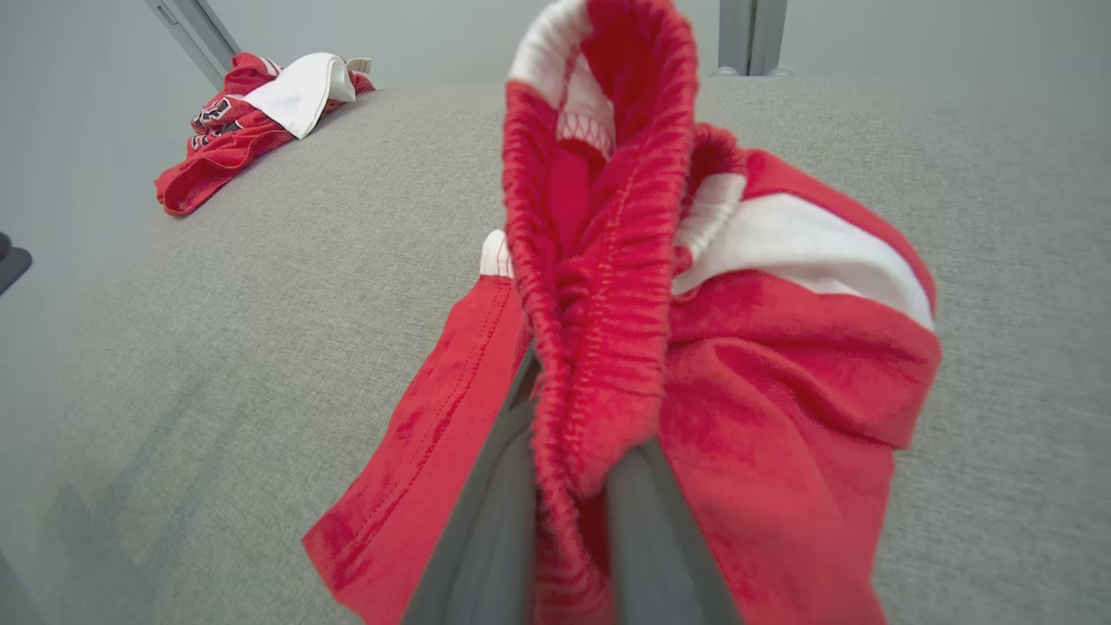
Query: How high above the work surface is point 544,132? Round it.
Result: It's 11 cm up.
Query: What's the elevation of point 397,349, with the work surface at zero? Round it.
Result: It's 0 cm up.
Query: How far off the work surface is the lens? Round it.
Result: It's 16 cm up.
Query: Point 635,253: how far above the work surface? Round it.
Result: Its height is 10 cm.
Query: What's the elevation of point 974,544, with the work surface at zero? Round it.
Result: It's 0 cm up.
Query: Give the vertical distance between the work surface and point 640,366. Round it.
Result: It's 9 cm up.
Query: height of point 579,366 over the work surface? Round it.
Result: It's 9 cm up.
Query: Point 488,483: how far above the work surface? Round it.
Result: Its height is 10 cm.
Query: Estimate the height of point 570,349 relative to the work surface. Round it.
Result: It's 9 cm up.
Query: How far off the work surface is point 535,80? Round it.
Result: Its height is 12 cm.
